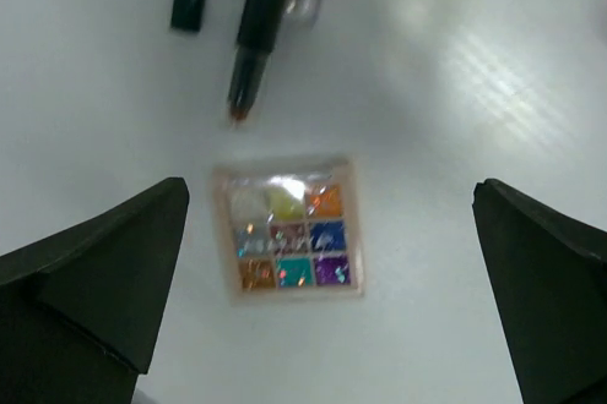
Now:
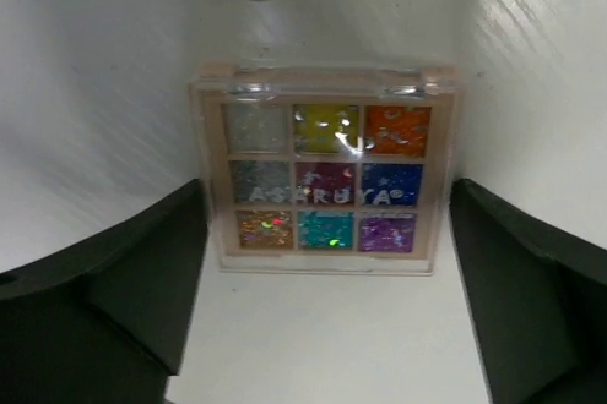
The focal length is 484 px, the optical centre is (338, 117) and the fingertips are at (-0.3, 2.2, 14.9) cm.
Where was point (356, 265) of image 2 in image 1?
[317, 295]
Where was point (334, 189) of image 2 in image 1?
[294, 241]
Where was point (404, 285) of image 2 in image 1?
[351, 311]
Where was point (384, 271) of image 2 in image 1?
[335, 298]
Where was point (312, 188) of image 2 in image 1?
[281, 241]
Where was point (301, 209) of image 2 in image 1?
[277, 258]
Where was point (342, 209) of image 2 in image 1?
[302, 256]
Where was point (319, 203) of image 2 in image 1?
[286, 252]
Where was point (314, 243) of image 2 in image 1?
[289, 281]
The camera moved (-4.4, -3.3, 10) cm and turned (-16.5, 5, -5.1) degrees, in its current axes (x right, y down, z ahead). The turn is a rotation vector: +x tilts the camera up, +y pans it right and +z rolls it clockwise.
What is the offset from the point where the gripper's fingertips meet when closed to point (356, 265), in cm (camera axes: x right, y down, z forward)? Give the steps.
In image 1: (317, 295)
Lens distortion: small
With the camera's turn undone = (317, 295) rotated by (16.5, -5, 5.1) degrees = (268, 145)
Disparity in y = 145 - 265 = -120 px
Pixels from centre = 145 - 117 = 28 px
Depth = (focal length * move down - pixels from centre * move ahead) / disparity = (484 * (-3.3) - 28 * 10) / (-120) = (-1597.2 - 280) / (-120) = -1877.2 / (-120) = 15.6 cm
Right of the camera = (x - centre x) * depth / focal length = (356 - 338) * 15.6 / 484 = 0.6 cm
Down from the camera = (y - centre y) * depth / focal length = (265 - 117) * 15.6 / 484 = 4.8 cm
From the fingertips = (right, down, depth) - fingertips = (0.6, 4.8, 15.6) - (-0.3, 2.2, 14.9) = (0.9, 2.6, 0.7) cm
Between the fingers? no
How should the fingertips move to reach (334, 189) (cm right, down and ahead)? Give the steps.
In image 1: (294, 241)
Lens distortion: small
With the camera's turn undone = (294, 241) rotated by (16.5, -5, 5.1) degrees = (248, 94)
Disparity in y = 94 - 189 = -95 px
Pixels from centre = 94 - 117 = -23 px
Depth = (focal length * move down - pixels from centre * move ahead) / disparity = (484 * (-3.3) - (-23) * 10) / (-95) = (-1597.2 - (-230)) / (-95) = -1367.2 / (-95) = 14.4 cm
Right of the camera = (x - centre x) * depth / focal length = (334 - 338) * 14.4 / 484 = -0.1 cm
Down from the camera = (y - centre y) * depth / focal length = (189 - 117) * 14.4 / 484 = 2.1 cm
From the fingertips = (right, down, depth) - fingertips = (-0.1, 2.1, 14.4) - (-0.3, 2.2, 14.9) = (0.2, -0.1, -0.5) cm
Between the fingers? yes
